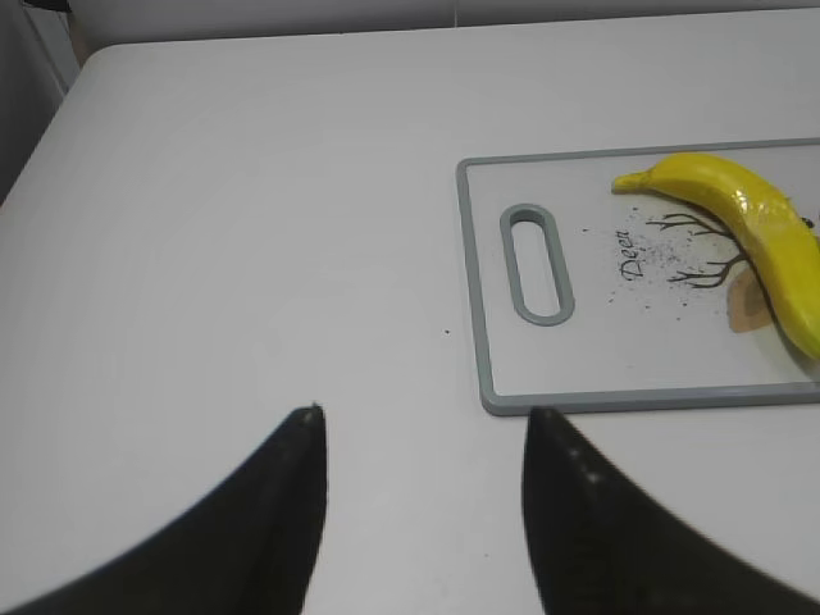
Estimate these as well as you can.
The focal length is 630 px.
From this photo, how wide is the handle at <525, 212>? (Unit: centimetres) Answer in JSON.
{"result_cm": 4.1}

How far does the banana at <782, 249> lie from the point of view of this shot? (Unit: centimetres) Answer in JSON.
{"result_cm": 39.6}

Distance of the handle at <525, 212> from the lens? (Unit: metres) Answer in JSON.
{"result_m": 0.469}

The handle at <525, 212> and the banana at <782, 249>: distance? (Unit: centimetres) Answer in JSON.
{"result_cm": 16.7}

